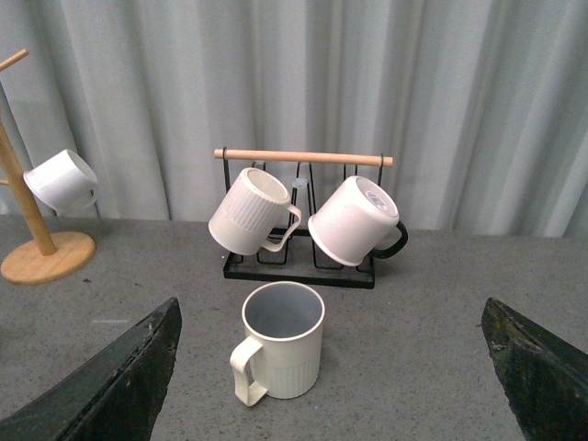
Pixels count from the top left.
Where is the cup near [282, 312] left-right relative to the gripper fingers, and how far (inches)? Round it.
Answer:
Close to 1 in left.
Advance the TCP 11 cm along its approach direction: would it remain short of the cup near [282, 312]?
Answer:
Yes
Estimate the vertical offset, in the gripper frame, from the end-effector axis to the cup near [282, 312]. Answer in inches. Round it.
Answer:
It's 9 in down in the gripper's frame.
